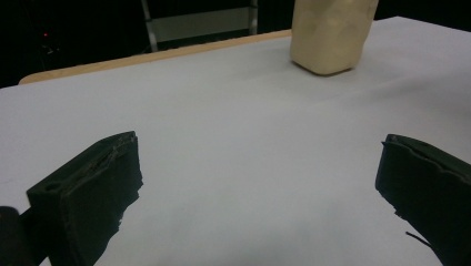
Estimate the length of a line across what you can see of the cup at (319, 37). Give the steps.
True size ≈ 9.7 cm
Edges: (291, 37), (366, 37)
Size in the image = 366 − 291 = 75 px
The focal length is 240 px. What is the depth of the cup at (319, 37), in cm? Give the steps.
Depth = focal length × true size ÷ size in the image = 240 × 9.7 ÷ 75 = 31.0 cm
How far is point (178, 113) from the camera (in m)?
0.268
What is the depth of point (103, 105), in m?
0.283
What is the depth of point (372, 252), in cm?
14.6
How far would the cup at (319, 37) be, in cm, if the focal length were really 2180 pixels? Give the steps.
Depth = focal length × true size ÷ size in the image = 2180 × 9.7 ÷ 75 = 281.9 cm
